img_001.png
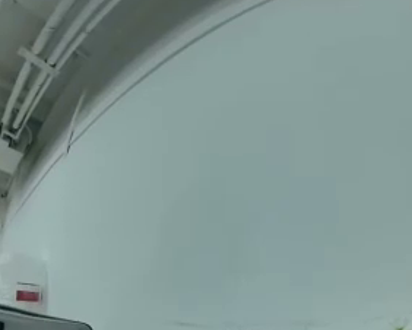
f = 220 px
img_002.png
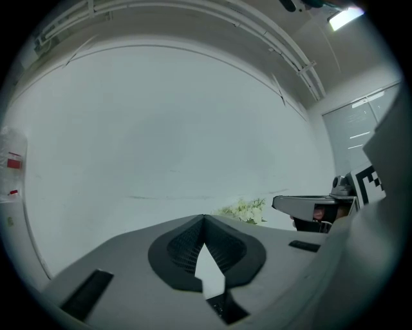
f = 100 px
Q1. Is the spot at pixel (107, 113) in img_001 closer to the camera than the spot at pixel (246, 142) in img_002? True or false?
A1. False

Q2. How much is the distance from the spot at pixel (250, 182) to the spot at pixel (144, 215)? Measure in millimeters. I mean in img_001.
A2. 373 millimeters

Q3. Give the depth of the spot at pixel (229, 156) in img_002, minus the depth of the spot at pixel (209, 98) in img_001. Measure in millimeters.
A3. -250 millimeters

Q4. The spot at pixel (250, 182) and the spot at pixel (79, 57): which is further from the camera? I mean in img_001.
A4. The spot at pixel (79, 57)

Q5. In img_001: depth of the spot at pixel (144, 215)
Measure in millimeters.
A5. 685 millimeters

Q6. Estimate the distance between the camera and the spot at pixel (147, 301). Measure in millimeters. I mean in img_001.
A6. 525 millimeters

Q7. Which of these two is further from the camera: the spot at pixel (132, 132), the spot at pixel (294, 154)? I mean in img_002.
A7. The spot at pixel (294, 154)

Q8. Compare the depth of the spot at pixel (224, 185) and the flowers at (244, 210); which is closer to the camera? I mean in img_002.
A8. The flowers at (244, 210)

